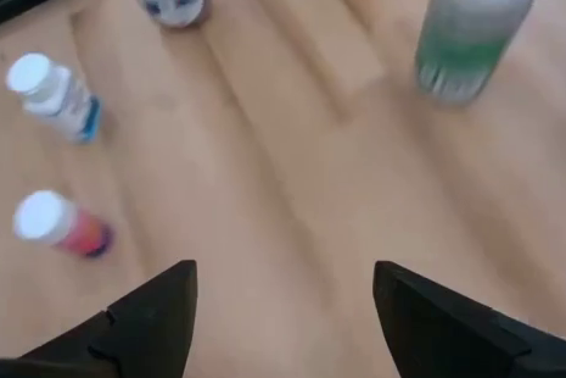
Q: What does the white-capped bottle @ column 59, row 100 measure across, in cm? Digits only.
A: 5
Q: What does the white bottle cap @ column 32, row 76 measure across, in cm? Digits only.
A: 4
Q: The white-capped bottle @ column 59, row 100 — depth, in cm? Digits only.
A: 35
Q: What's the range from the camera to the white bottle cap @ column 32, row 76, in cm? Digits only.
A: 33
